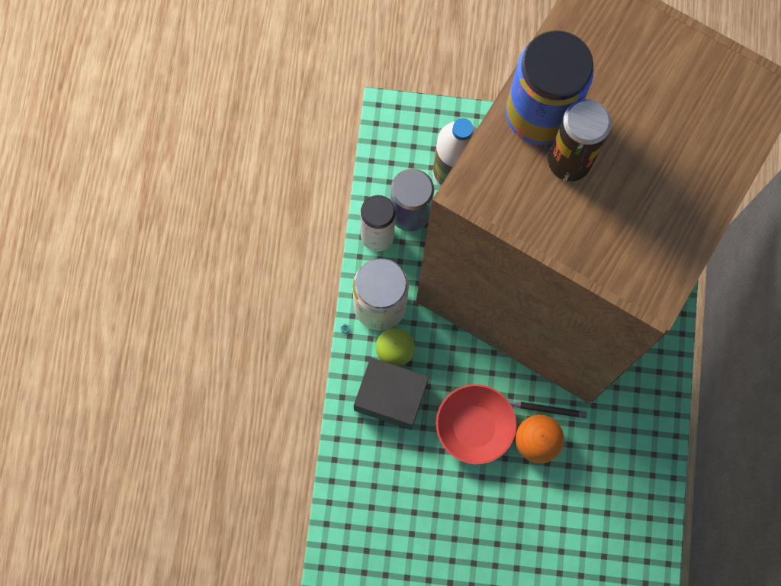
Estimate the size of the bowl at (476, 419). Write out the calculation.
Physical size ≈ 12.0 cm
Endpoints: (476, 384), (476, 463)
Apparent size = 463 − 384 = 79 px
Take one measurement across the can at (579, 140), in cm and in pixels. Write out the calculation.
Physical size ≈ 5.1 cm
Endpoints: (558, 130), (599, 150)
Apparent size = √((599 − 558)² + (150 − 130)²) = 46 px
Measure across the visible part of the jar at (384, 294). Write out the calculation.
Physical size ≈ 7.9 cm
Endpoints: (353, 294), (407, 294)
Apparent size = 407 − 353 = 54 px
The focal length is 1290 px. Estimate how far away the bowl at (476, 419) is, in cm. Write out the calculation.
Depth = focal length × physical size / apparent size = 1290 × 12.0 / 79 = 195.9 cm
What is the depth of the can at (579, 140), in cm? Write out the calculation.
Depth = focal length × physical size / apparent size = 1290 × 5.1 / 46 = 143.0 cm
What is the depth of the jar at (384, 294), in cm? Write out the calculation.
Depth = focal length × physical size / apparent size = 1290 × 7.9 / 54 = 188.7 cm
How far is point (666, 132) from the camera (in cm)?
155.5
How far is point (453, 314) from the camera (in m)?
1.976
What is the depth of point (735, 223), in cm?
257.7
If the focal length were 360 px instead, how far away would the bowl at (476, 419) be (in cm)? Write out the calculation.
Depth = focal length × physical size / apparent size = 360 × 12.0 / 79 = 54.7 cm
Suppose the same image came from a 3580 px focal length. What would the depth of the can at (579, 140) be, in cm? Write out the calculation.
Depth = focal length × physical size / apparent size = 3580 × 5.1 / 46 = 396.9 cm
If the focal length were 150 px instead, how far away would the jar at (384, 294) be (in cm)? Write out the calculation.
Depth = focal length × physical size / apparent size = 150 × 7.9 / 54 = 21.9 cm
